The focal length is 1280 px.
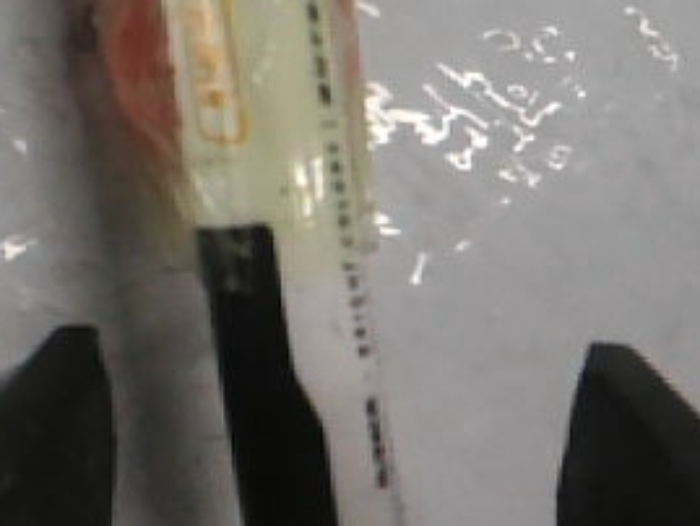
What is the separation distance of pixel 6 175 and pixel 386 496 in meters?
0.044

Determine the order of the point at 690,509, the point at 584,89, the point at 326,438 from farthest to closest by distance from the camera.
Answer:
the point at 584,89 → the point at 326,438 → the point at 690,509

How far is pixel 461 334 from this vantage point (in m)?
0.146

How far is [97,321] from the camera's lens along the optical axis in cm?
12.2

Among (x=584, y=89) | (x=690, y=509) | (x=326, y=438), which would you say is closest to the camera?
(x=690, y=509)

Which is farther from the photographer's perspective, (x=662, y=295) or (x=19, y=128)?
(x=662, y=295)

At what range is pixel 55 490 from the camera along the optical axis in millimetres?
97

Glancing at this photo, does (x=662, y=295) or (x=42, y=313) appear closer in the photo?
(x=42, y=313)

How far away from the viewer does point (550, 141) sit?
0.155 metres

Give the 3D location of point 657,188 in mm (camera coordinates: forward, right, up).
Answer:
(168, 40, 10)

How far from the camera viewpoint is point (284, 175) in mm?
105

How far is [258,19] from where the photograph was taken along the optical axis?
10.3 cm

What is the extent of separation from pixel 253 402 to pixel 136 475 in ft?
0.077

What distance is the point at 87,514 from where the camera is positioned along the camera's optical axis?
0.354ft

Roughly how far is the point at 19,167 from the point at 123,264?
14mm

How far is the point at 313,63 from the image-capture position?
10.5 centimetres

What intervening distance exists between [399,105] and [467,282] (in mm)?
22

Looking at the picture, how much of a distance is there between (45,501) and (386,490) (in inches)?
1.23

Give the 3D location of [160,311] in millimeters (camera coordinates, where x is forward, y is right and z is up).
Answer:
(126, -18, -5)

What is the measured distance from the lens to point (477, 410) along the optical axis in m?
0.148

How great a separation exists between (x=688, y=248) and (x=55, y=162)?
9.0 cm

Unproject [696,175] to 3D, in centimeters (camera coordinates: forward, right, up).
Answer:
(17.3, 4.6, 1.2)
